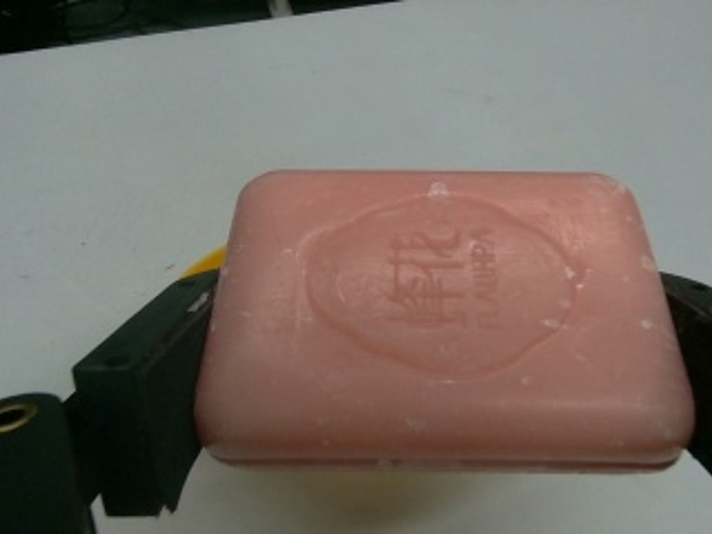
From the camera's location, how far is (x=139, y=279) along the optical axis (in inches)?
8.77

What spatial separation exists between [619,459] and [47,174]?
0.285 m

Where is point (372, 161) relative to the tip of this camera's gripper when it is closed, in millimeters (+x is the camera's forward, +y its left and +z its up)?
(151, 7, 65)

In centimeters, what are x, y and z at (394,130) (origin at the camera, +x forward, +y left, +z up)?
(27.8, -2.3, 7.9)

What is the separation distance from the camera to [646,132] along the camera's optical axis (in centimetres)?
27.9

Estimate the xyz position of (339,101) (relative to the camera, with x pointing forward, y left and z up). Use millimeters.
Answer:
(292, 10, 100)

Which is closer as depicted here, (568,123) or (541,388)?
(541,388)

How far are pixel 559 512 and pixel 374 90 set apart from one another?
244mm

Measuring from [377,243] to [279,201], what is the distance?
0.018 m

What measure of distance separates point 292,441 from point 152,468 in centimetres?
1.8

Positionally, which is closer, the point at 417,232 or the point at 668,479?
the point at 417,232

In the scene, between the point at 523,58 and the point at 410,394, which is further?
the point at 523,58

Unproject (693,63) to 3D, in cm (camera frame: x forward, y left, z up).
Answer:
(31.9, -23.4, 14.2)

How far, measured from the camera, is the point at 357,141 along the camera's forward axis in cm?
27.3

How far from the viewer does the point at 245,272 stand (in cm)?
7.4

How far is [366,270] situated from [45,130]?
0.278 metres

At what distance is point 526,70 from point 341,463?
12.33 inches

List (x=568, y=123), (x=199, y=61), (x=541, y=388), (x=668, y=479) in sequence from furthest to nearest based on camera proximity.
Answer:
(x=199, y=61), (x=568, y=123), (x=668, y=479), (x=541, y=388)

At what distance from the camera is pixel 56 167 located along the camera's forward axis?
0.260m

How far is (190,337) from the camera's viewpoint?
0.072 m

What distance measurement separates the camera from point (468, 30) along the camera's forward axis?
33.6 cm

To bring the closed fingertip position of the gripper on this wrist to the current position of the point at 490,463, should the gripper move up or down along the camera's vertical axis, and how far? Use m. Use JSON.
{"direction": "down", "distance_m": 0.019}

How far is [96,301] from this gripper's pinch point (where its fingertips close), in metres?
0.165

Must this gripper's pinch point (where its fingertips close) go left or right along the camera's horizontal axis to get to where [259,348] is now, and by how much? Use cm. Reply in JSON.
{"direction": "left", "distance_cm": 3.0}

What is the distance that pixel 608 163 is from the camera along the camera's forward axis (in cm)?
26.4

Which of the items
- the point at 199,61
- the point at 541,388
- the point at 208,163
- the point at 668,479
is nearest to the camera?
the point at 541,388

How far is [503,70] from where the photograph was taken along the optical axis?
312 mm
